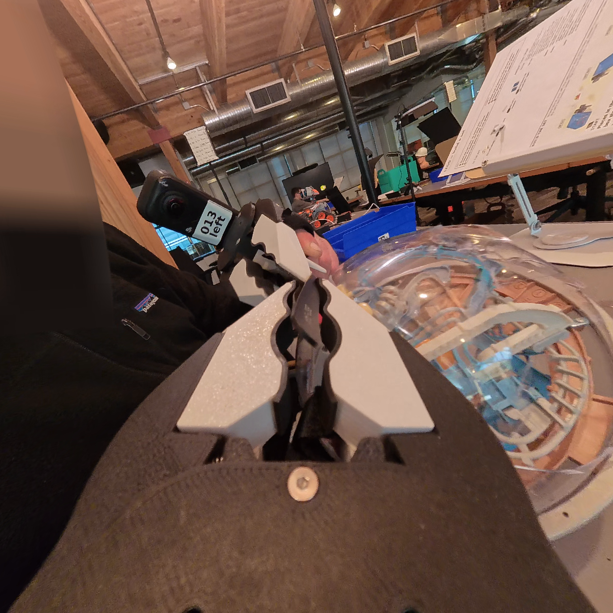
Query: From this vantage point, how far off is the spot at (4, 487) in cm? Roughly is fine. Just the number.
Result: 17
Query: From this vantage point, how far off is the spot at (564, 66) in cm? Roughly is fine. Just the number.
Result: 42
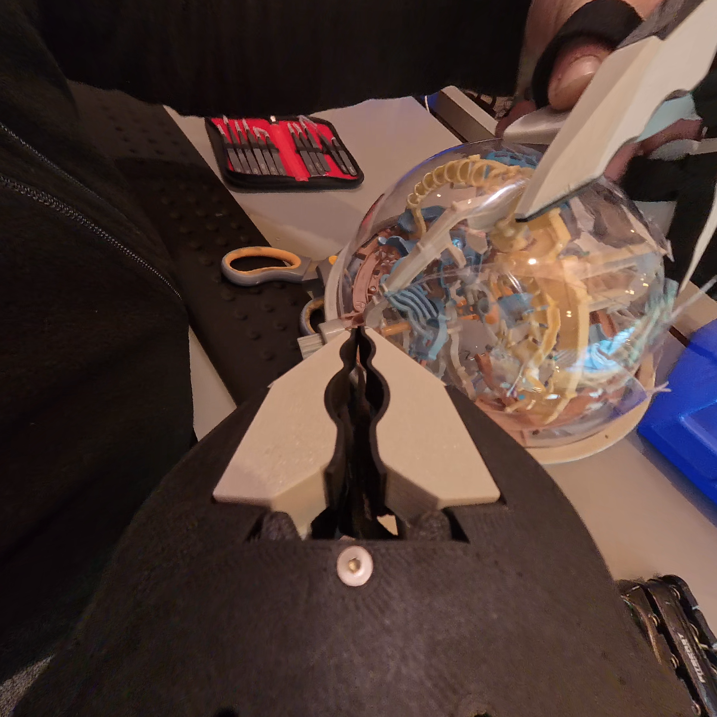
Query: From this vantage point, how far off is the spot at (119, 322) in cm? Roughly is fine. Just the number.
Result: 15
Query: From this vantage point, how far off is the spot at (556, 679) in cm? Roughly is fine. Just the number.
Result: 4
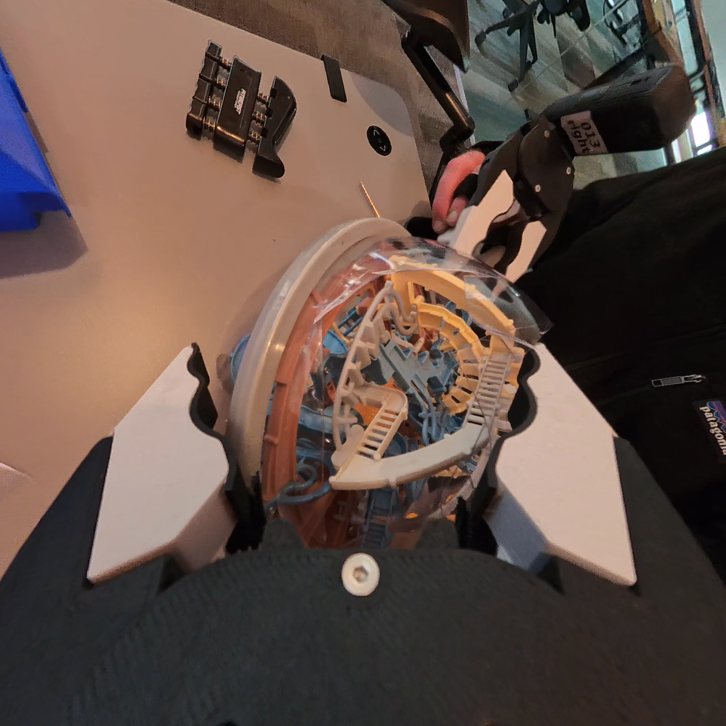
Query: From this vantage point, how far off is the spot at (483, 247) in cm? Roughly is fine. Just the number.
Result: 31
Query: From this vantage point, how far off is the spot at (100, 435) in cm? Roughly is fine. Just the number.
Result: 19
